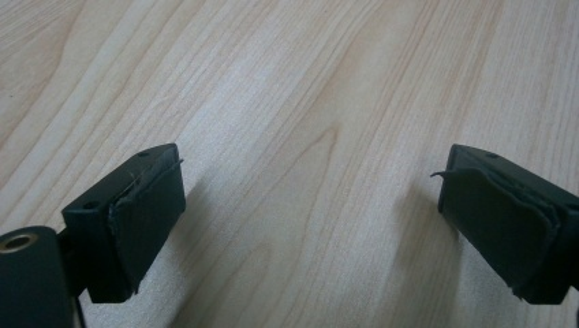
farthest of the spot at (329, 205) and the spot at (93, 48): The spot at (93, 48).
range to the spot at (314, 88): 12 centimeters.
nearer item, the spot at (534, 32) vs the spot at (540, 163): The spot at (540, 163).
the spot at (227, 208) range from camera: 10 centimeters.
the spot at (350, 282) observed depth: 9 centimeters.
